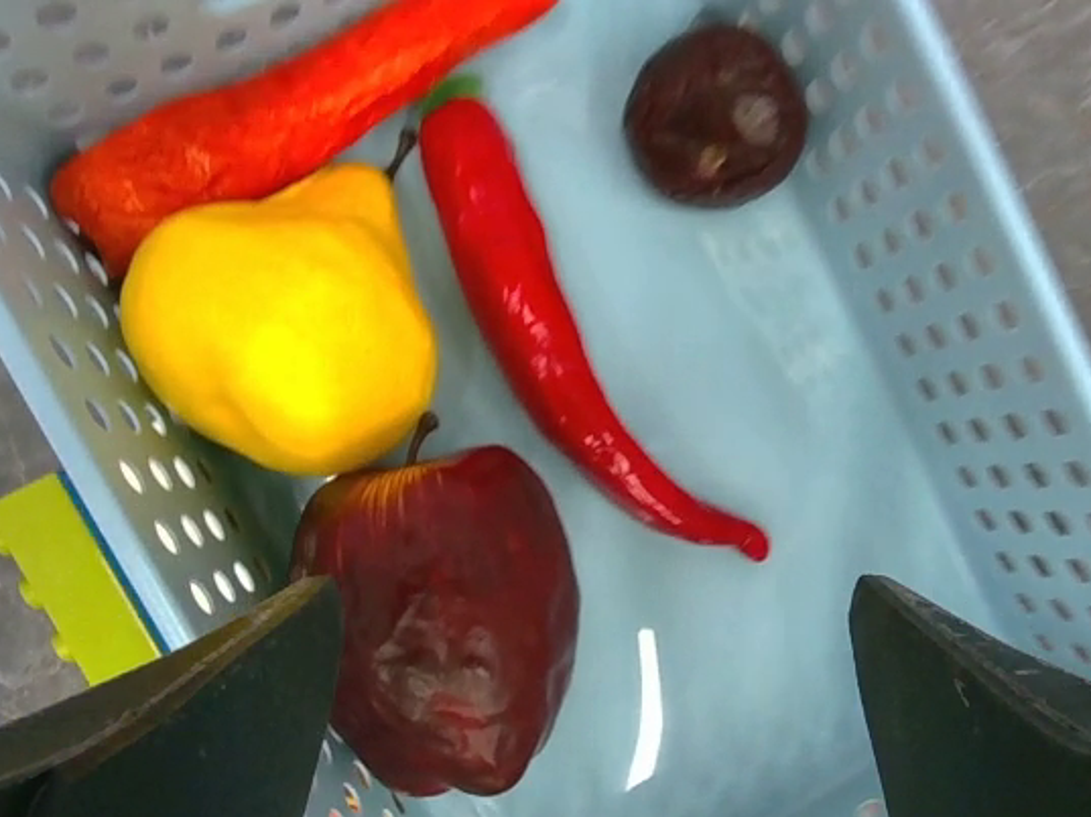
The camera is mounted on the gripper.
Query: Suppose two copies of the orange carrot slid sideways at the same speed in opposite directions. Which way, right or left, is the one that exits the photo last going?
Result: right
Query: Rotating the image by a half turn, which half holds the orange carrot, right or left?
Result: right
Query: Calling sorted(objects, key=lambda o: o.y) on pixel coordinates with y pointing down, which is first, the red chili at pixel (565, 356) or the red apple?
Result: the red chili
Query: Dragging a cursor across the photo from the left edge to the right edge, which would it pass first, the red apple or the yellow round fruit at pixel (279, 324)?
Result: the yellow round fruit
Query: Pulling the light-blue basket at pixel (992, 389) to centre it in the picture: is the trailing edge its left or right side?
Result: right
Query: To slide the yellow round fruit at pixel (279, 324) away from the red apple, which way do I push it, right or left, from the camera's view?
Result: left
